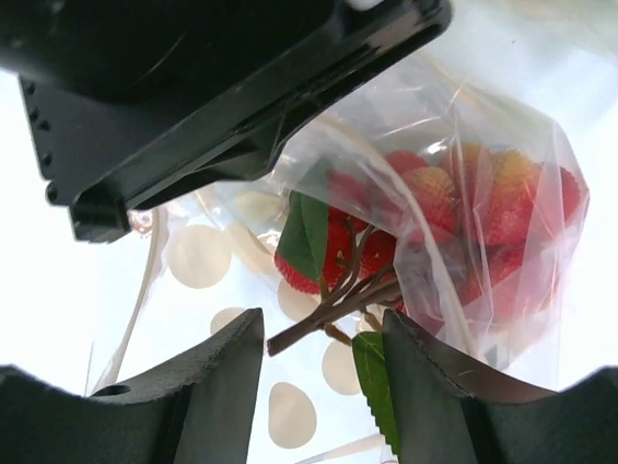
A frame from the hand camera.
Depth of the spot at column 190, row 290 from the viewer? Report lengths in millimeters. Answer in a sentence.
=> The spot at column 190, row 290 is at a depth of 267 mm.
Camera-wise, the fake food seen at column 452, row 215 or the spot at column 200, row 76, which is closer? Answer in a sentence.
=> When the fake food seen at column 452, row 215 and the spot at column 200, row 76 are compared by distance to the camera, the closer is the spot at column 200, row 76.
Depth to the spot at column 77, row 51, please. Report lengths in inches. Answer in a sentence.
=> The spot at column 77, row 51 is at a depth of 2.6 in.
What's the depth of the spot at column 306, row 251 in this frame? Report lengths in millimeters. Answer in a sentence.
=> The spot at column 306, row 251 has a depth from the camera of 214 mm.
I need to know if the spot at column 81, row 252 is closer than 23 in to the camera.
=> yes
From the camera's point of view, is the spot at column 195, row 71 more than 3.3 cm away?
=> yes
